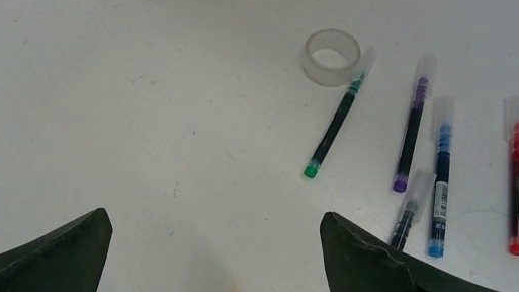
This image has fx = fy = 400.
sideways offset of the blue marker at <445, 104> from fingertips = Right 7.5 in
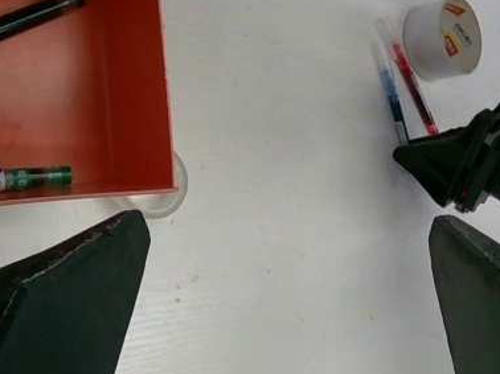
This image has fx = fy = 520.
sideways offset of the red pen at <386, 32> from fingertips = Right 3.4 in
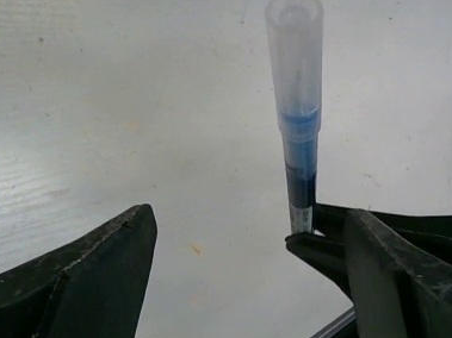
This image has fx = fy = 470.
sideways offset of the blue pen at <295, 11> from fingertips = Right 0.5 in
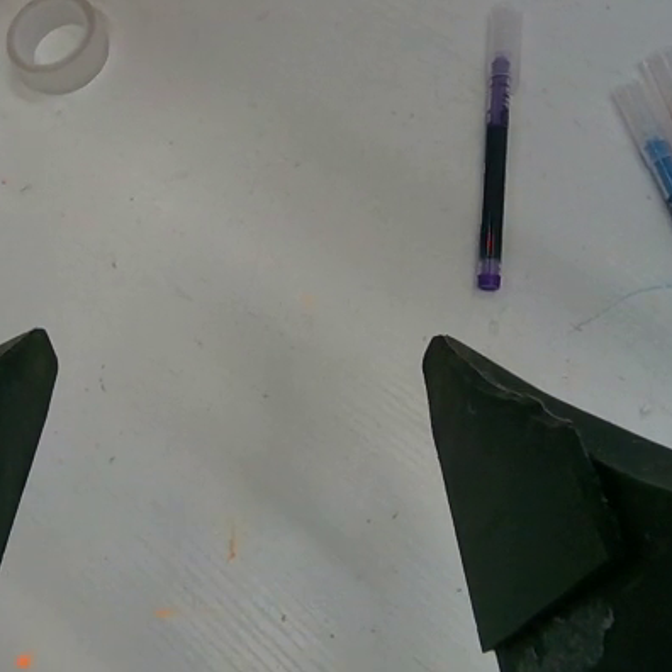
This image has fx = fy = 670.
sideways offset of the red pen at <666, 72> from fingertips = Right 7.3 in
